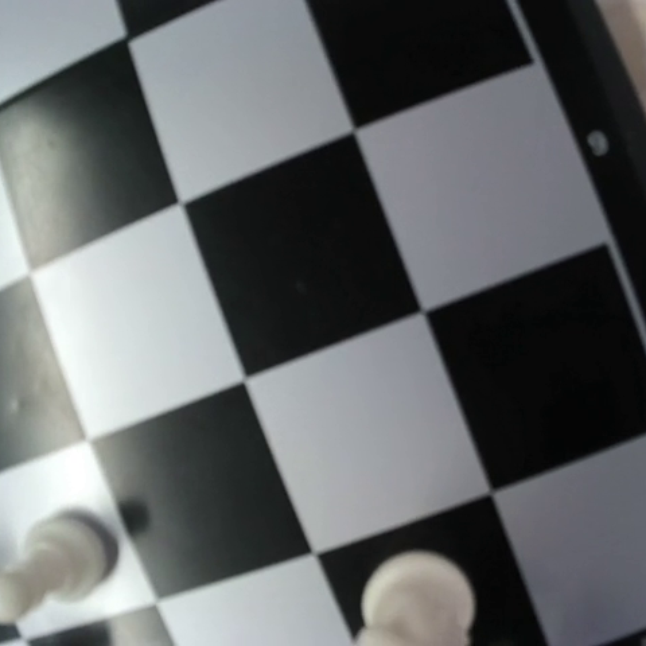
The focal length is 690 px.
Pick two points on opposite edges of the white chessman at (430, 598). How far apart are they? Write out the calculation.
Physical size ~ 1.8 cm
Edges: (362, 598), (474, 598)
Apparent size = 474 - 362 = 112 px
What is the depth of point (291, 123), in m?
0.110
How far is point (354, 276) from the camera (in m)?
0.110
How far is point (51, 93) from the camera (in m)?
0.112
